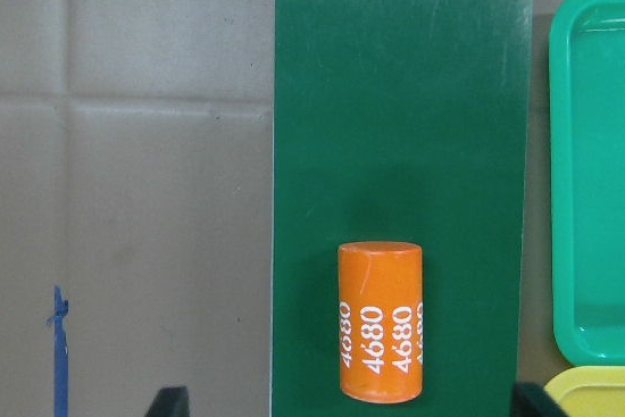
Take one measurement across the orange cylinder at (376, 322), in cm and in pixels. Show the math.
Real size ≈ 4.5 cm
Edge pixels: (339, 322), (422, 322)
Size in pixels = 422 - 339 = 83 px
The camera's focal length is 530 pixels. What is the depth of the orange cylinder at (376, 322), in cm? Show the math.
Distance from the camera = focal length · real size / size in pixels = 530 · 4.5 / 83 = 28.7 cm
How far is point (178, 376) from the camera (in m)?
0.386
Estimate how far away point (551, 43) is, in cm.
34.5
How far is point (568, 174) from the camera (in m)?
0.353
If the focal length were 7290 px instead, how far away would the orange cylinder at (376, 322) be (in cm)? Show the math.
Distance from the camera = focal length · real size / size in pixels = 7290 · 4.5 / 83 = 395.2 cm
